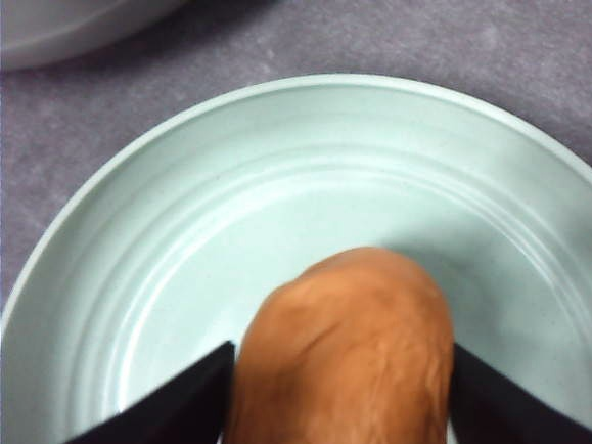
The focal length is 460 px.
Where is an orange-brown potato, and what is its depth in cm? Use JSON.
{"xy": [344, 370], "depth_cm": 8.6}
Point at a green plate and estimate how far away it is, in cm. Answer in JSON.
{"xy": [276, 176], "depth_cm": 15.1}
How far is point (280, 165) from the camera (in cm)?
15.0
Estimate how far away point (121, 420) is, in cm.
8.3
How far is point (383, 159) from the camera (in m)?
0.145
